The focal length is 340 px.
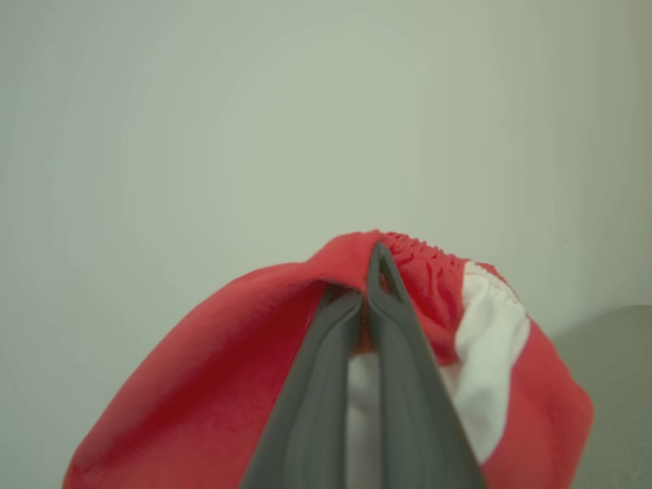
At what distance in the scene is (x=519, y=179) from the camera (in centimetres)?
63.0

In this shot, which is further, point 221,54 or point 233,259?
point 233,259

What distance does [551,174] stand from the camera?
0.647 m

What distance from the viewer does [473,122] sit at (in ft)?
1.872

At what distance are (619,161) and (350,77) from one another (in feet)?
2.110

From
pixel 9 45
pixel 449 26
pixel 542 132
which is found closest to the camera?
pixel 9 45

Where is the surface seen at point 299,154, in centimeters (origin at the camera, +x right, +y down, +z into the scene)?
(-3.8, -13.6, 51.1)

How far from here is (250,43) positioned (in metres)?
0.450

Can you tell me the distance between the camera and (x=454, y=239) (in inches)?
24.47

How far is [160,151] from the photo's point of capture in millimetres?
463

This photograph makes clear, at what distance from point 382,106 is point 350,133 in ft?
0.219

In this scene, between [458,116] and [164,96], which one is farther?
[458,116]

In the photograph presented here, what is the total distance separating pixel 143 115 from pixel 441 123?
448 millimetres

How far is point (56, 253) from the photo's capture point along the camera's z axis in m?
0.465

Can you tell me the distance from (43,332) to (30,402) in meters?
0.116

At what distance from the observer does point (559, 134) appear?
626 mm

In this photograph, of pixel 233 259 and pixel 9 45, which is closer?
pixel 9 45

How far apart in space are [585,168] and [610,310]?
1.271ft

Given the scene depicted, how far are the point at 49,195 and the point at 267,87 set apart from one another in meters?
0.316

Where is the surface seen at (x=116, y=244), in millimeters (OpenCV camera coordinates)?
(-289, 0, 481)

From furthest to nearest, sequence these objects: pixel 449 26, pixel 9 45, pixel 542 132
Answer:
1. pixel 542 132
2. pixel 449 26
3. pixel 9 45

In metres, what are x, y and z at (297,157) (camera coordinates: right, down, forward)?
(-0.042, -0.132, 0.511)

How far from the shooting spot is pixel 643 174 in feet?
2.341
